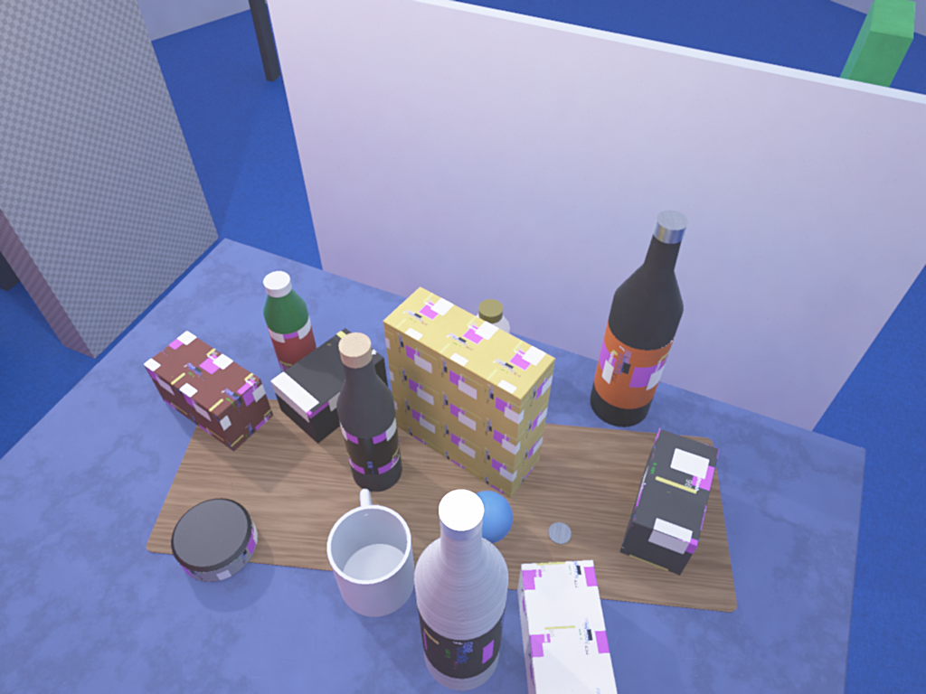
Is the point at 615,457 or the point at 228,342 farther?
the point at 228,342

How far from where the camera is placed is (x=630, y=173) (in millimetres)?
998

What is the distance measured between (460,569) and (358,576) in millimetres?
272

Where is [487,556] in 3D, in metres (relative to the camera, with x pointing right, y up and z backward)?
(0.019, -0.160, -0.533)

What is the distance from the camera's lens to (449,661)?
616mm

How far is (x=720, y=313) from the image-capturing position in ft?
3.640

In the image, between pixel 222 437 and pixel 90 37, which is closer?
pixel 222 437

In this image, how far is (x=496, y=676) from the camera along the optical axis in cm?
69.1

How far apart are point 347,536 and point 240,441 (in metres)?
0.213

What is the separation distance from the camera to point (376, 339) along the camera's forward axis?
0.977 m

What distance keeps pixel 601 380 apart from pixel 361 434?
0.302 meters

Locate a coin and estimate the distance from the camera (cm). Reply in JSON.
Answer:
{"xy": [559, 533], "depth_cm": 78.4}

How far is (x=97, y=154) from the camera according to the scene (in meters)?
1.774

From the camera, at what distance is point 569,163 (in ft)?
3.377

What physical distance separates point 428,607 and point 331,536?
0.178 m

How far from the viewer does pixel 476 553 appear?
50.6 cm

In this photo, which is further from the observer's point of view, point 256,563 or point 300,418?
point 300,418

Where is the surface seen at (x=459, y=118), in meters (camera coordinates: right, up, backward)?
(-0.005, 0.344, -1.054)
